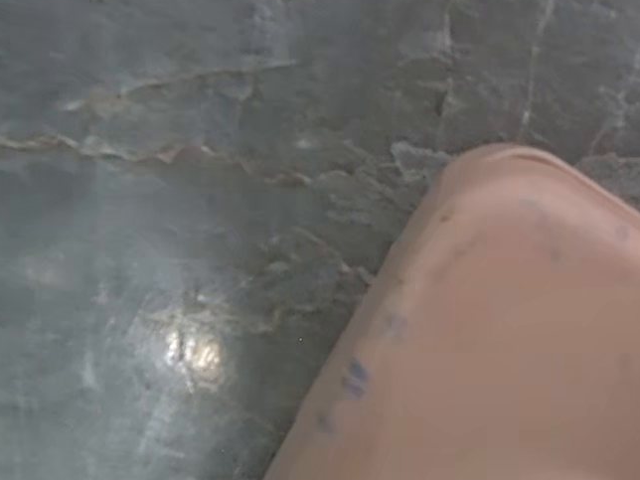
I want to know how far the surface at (579, 283) is from the camera. Reply in plain English.
Answer:
8.4 cm, roughly.
the depth at the surface at (529, 314)? Reply in plain English.
Answer:
Close to 8.7 cm.
How much is the distance from the surface at (298, 316) to the surface at (579, 283)? Reply in plain English.
Answer:
approx 5.4 cm
